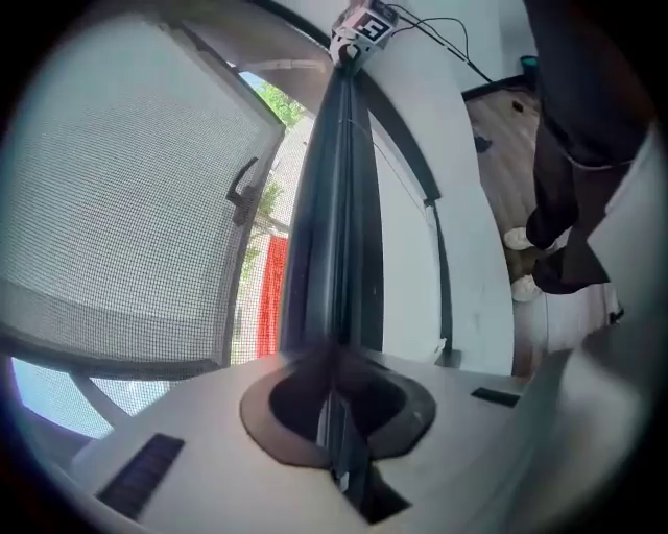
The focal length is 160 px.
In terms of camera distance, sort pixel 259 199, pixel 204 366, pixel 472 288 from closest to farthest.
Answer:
pixel 204 366
pixel 259 199
pixel 472 288

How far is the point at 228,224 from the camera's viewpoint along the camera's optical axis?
343 mm

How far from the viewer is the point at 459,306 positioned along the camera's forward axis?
0.653 m

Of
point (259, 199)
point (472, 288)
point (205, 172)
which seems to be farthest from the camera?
point (472, 288)

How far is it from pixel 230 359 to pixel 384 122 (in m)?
0.908

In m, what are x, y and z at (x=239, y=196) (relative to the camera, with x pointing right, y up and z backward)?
(-0.249, 0.182, -0.356)

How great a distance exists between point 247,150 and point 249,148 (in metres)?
0.013

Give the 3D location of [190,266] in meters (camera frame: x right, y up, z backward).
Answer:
(-0.303, -0.001, -0.263)

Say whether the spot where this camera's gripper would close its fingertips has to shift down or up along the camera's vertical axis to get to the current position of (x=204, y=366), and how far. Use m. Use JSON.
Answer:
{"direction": "down", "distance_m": 0.156}

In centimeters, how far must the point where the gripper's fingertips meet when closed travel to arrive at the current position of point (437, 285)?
78.3

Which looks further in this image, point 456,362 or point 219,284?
point 456,362

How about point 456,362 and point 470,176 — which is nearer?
point 456,362

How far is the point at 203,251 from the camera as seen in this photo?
0.948ft

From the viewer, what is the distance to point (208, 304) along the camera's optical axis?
290mm

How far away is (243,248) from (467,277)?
950 mm

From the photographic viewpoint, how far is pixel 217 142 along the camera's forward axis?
0.971ft

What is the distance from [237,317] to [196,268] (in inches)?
5.60

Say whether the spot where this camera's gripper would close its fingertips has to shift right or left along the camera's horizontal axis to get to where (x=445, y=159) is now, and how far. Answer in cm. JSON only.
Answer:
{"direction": "right", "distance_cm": 54.0}

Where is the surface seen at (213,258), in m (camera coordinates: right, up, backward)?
(-0.280, 0.018, -0.311)

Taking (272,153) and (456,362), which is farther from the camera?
(456,362)

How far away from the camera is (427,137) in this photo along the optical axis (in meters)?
0.514

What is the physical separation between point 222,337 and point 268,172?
1.520ft

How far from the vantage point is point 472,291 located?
24.91 inches

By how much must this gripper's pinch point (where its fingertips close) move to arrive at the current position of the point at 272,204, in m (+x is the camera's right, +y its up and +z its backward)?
(-0.189, 0.233, -0.316)

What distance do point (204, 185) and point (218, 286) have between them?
0.243m

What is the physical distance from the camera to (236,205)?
1.148 ft

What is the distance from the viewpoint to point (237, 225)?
346 millimetres
